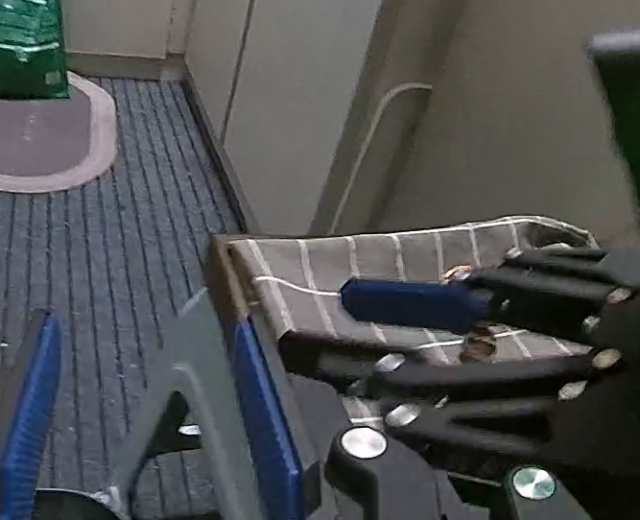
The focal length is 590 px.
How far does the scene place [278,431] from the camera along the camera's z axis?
9.0 centimetres

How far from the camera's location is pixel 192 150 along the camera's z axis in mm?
1287

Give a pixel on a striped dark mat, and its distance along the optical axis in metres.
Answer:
(73, 243), 0.941 metres

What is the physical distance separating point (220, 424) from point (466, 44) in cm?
49.0

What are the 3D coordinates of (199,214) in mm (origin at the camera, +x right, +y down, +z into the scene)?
(-231, -87, 1109)

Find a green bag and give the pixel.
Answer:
(19, 13)

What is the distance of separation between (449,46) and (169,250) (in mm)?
600

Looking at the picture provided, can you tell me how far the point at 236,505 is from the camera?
0.289m

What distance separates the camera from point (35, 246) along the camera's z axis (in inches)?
35.60

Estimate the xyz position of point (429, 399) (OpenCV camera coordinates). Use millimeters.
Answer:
(30, 37, 153)

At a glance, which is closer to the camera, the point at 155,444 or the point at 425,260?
the point at 425,260

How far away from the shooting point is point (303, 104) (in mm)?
844

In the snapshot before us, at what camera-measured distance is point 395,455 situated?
8.4cm

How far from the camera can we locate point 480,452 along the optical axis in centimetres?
12.6

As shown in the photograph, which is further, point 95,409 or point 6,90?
point 6,90

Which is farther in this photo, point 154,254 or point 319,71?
point 154,254

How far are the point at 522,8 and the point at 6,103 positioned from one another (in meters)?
1.155

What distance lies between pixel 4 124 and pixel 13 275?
1.605ft

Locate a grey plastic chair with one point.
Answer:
[245, 502]

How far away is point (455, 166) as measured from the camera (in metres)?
0.650
